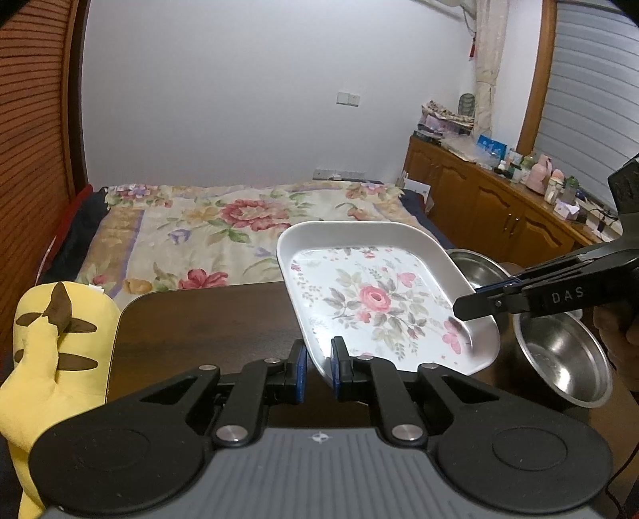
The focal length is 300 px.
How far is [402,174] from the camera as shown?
7.246 ft

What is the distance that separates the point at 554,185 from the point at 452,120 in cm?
94.8

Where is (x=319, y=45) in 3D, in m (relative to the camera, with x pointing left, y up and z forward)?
(0.024, 1.538, 1.528)

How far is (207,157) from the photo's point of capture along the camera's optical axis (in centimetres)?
179.8

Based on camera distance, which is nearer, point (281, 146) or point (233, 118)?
point (233, 118)

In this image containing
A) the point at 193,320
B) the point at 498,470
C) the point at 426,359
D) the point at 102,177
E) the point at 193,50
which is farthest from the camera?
the point at 102,177

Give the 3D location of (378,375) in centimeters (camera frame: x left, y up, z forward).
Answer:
(-1.9, -3.3, 9.4)

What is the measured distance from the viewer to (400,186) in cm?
211.0

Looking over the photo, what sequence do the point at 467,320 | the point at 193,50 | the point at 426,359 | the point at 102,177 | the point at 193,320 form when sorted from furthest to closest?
the point at 102,177, the point at 193,50, the point at 193,320, the point at 467,320, the point at 426,359

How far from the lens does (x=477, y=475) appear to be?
0.129ft

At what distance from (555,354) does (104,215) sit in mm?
1307

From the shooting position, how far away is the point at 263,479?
4.4 cm

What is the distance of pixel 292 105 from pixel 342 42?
1.958 ft

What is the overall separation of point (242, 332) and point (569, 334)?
43.2 cm

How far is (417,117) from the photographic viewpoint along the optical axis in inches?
80.40

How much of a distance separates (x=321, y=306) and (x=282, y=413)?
10.4 centimetres

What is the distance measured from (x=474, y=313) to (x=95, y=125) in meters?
2.262

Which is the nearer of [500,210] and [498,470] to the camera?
[498,470]

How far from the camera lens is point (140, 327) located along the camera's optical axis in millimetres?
270

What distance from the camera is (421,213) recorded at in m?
1.373

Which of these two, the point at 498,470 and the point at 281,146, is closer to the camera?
the point at 498,470

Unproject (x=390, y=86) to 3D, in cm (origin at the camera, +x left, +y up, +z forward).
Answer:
(-50.2, 141.2, 183.5)

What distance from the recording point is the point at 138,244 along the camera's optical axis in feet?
2.578
